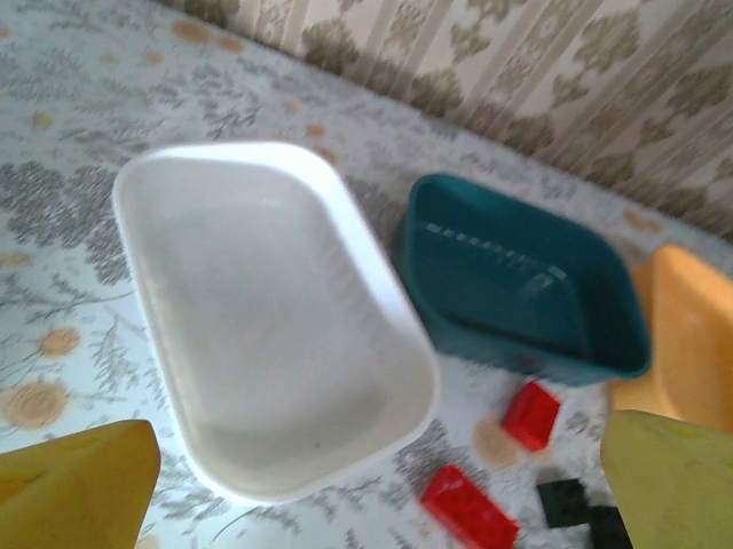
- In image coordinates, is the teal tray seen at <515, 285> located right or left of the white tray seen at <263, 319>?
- right
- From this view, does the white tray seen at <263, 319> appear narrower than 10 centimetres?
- no
